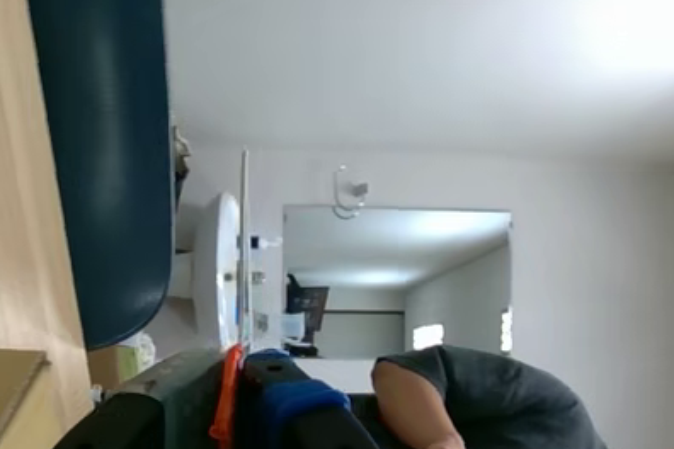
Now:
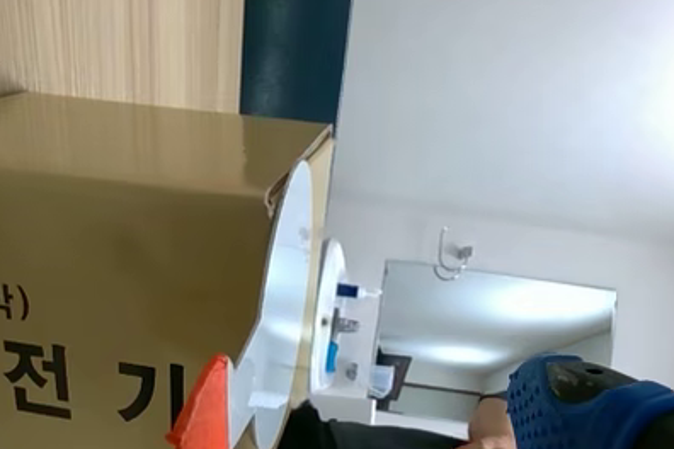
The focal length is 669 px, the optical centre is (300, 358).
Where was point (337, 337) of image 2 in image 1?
[245, 288]
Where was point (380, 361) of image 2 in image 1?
[290, 306]
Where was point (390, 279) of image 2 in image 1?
[292, 221]
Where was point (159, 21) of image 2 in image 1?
out of view
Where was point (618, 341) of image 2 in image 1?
[516, 256]
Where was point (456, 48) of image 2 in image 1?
out of view
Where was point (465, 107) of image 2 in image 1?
[338, 48]
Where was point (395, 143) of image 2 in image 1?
[274, 88]
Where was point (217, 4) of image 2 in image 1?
out of view
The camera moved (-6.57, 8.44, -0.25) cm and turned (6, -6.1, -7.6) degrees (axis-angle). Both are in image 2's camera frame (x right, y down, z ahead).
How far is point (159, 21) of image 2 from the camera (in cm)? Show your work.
In image 1: out of view, so can't triangulate
Estimated depth ≈ 32.8 cm
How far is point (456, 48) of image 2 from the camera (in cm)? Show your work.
In image 1: out of view, so can't triangulate
Estimated depth ≈ 165.9 cm
